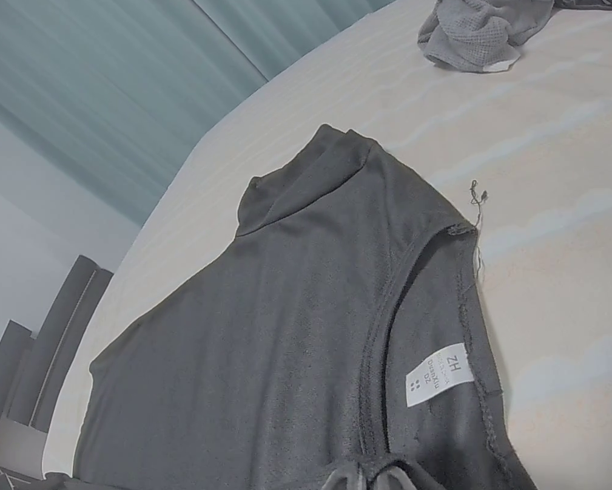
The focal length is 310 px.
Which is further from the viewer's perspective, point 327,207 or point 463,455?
point 327,207

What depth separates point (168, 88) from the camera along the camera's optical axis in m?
1.653

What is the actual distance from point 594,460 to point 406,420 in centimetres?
8.0

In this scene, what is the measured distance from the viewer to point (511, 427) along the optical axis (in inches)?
3.71

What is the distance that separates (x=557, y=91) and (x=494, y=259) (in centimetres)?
16.7

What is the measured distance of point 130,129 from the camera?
1.888 m

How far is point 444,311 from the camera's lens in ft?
0.460

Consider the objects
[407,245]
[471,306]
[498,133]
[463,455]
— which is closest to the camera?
[463,455]

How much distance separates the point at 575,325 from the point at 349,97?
43.3 cm

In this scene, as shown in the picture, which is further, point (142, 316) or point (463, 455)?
point (142, 316)

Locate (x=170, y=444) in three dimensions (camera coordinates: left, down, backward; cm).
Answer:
(12.4, 16.3, -22.8)

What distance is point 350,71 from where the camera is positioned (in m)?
0.555

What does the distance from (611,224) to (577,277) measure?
37 millimetres

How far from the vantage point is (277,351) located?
8.13 inches

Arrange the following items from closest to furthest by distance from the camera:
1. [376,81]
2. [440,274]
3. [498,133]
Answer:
[440,274]
[498,133]
[376,81]

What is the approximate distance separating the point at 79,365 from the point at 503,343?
0.919 m

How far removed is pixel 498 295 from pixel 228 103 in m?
1.800

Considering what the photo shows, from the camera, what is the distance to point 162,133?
1886 mm

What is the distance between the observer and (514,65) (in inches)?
9.81

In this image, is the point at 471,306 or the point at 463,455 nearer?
the point at 463,455

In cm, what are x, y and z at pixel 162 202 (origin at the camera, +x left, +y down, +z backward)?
(49.7, -15.6, -107.4)

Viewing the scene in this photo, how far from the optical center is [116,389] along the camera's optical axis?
1.267 feet

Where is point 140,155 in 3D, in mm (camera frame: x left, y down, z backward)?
(1113, -623, -2041)
